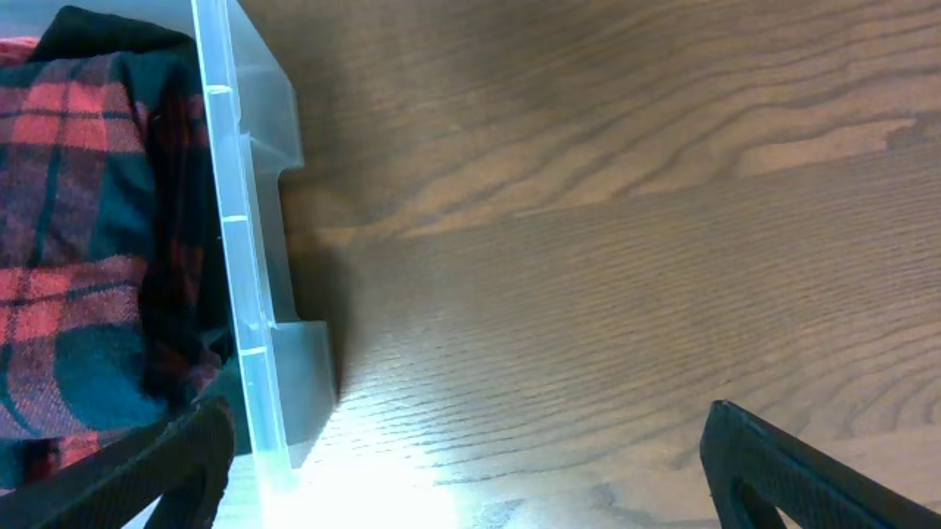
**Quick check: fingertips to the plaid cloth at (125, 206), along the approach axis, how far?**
14.4 cm.

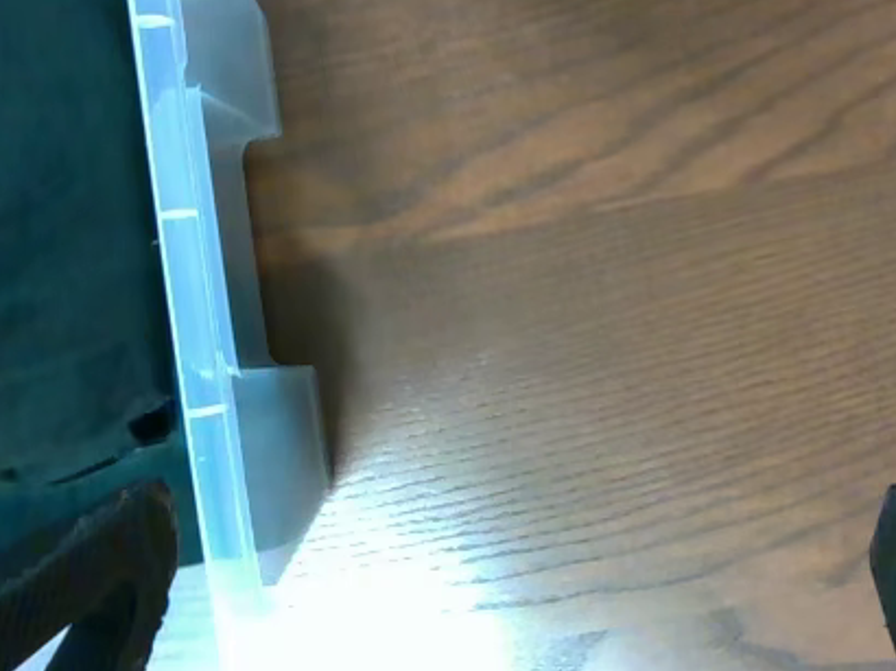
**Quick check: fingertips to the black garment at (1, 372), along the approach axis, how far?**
12.7 cm.

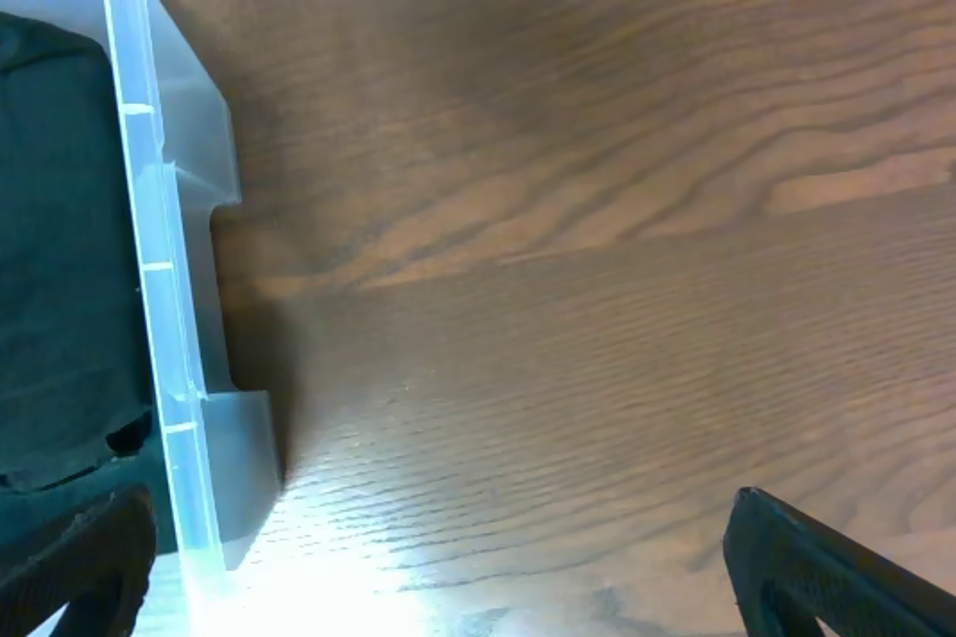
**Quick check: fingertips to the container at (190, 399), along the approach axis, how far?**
8.4 cm.

